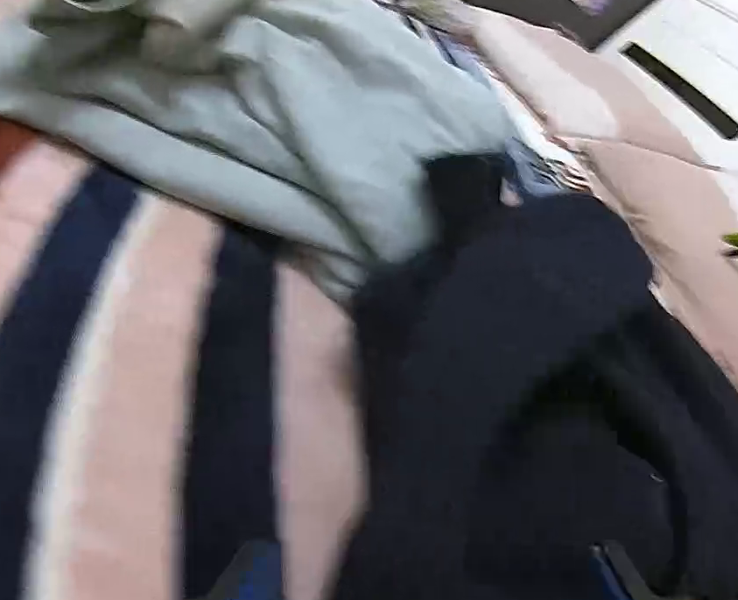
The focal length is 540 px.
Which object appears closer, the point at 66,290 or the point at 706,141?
the point at 66,290

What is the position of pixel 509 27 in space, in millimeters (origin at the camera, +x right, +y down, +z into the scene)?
(306, -669, 1141)

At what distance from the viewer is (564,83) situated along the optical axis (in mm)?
956

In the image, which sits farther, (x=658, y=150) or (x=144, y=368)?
(x=658, y=150)

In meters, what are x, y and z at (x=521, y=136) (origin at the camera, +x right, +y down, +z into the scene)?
(0.218, -0.252, 0.756)

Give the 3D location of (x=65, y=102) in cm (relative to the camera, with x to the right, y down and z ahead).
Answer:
(-15.1, -10.4, 22.3)

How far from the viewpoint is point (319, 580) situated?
0.468ft

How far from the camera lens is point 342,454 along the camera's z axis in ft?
0.600

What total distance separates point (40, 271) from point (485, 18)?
4.091ft

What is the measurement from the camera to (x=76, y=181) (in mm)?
211

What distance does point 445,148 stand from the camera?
26.8 centimetres

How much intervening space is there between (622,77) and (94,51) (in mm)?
1253

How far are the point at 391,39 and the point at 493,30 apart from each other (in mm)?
993

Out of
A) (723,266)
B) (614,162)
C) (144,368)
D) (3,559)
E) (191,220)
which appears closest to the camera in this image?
(3,559)

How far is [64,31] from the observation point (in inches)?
8.10

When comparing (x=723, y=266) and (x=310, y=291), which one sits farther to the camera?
(x=723, y=266)

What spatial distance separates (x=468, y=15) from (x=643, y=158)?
1.967ft

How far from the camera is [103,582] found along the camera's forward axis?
0.111 m

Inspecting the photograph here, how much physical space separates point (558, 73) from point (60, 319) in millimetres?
1067

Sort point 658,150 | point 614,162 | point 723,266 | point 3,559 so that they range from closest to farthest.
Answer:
point 3,559
point 723,266
point 614,162
point 658,150

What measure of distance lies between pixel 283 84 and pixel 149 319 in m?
0.135

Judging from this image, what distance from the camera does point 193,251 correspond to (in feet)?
0.720

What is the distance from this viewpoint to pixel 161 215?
224mm
